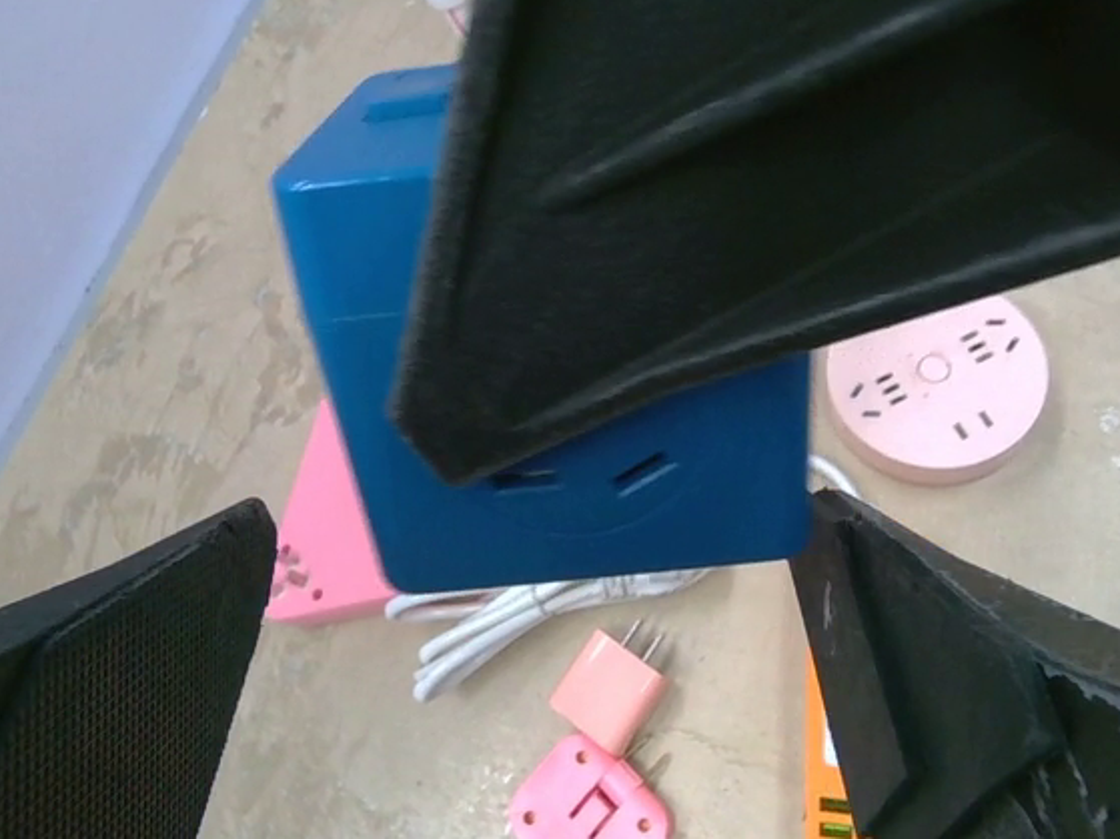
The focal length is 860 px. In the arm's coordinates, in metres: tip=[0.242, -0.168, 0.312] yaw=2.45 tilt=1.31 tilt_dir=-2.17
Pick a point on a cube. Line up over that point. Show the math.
Cube: at (580, 529)
Spot straight below the gripper: (544, 506)
Error right in the image ≈ 0.017 m
Error up in the image ≈ -0.014 m
Image right, in the arm's axes = (cos(yaw), sin(yaw)) = (cos(2.45), sin(2.45)) = (-0.770, 0.638)
Image up, in the arm's axes = (-sin(yaw), cos(yaw)) = (-0.638, -0.770)
Move = error right · image right + error up · image up = 0.017 · (-0.770, 0.638) + (-0.014) · (-0.638, -0.770) = (-0.004, 0.022) m
Target = tip + move = (0.242, -0.168) + (-0.004, 0.022) = (0.238, -0.146) m
Length of the move = √((-0.004)² + 0.022²) = 0.022 m
Already lined up (within 0.02 m)? 0.022 ≥ 0.02, so no
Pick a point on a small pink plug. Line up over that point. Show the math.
Small pink plug: at (606, 685)
Spot straight below the gripper: (544, 506)
Error right in the image ≈ -0.066 m, ignoring height (the point only appears right of the landing spot because of the viewpoint)
Error up in the image ≈ -0.002 m
Image right, in the arm's axes = (cos(yaw), sin(yaw)) = (cos(2.45), sin(2.45)) = (-0.770, 0.638)
Image up, in the arm's axes = (-sin(yaw), cos(yaw)) = (-0.638, -0.770)
Move = error right · image right + error up · image up = -0.066 · (-0.770, 0.638) + (-0.002) · (-0.638, -0.770) = (0.052, -0.041) m
Target = tip + move = (0.242, -0.168) + (0.052, -0.041) = (0.294, -0.209) m
Length of the move = √(0.052² + (-0.041)²) = 0.066 m
Already lined up (within 0.02 m)? 0.066 ≥ 0.02, so no
